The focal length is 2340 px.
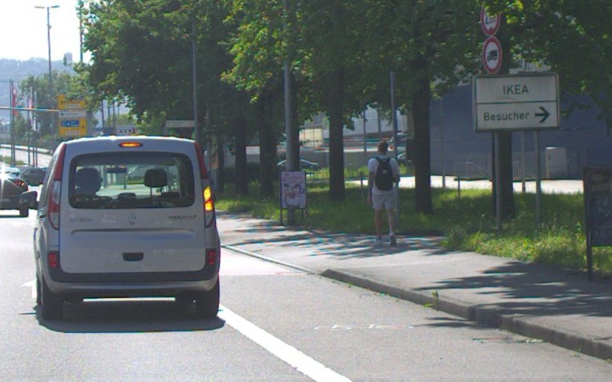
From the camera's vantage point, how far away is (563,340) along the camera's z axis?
64.1 feet

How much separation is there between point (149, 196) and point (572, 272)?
6788 millimetres

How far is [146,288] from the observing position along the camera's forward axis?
22.1m

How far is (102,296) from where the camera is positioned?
22670 millimetres

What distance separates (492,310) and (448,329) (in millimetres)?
1902

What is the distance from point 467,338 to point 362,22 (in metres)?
34.8

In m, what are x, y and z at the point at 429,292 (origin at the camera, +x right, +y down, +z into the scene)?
(1.36, 1.11, 25.77)

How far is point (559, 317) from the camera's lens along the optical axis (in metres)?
20.7

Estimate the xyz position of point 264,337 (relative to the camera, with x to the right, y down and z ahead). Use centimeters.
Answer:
(-36, 125, 2001)

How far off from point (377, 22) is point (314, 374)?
125 ft

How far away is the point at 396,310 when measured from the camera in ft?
78.9

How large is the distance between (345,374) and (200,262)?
5.94m

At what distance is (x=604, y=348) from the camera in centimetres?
1797

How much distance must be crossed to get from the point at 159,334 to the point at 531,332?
328cm

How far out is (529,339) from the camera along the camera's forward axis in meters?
19.8

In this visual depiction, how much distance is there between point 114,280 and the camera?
22.1 m

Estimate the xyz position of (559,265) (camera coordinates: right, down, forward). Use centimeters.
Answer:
(314, 92, 2919)

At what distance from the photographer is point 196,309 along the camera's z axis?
79.8 feet
